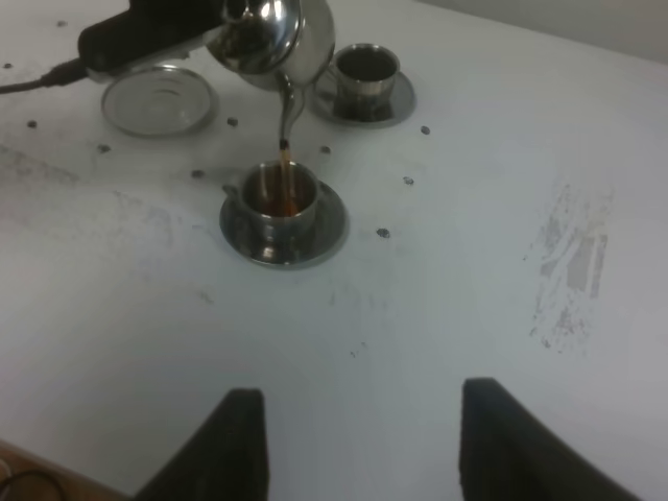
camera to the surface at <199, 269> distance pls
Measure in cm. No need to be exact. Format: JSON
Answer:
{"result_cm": 45}
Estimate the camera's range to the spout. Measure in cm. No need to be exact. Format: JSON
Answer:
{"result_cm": 41}
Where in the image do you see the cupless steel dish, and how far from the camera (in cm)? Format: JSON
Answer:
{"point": [159, 101], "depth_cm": 56}
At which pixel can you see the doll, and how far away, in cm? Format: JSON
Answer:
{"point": null, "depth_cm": null}
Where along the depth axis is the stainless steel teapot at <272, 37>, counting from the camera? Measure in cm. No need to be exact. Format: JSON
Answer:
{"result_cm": 36}
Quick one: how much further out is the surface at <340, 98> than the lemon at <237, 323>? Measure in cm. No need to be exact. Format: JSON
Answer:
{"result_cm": null}
